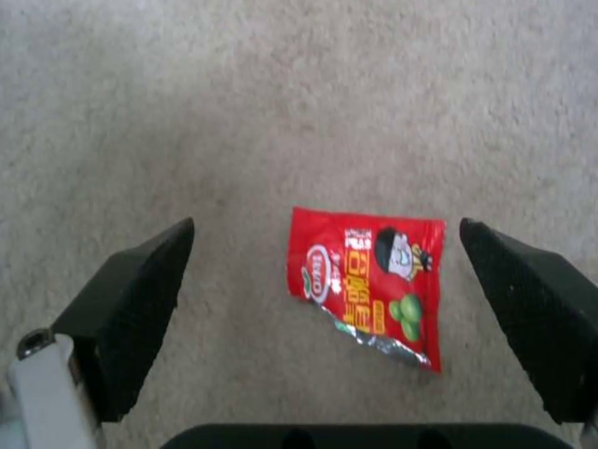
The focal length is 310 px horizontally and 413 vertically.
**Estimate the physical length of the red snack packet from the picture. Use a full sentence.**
Taking its longest dimension, the red snack packet measures about 6.8 cm.

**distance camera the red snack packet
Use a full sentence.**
In camera coordinates, the red snack packet has a depth of 13.8 cm.

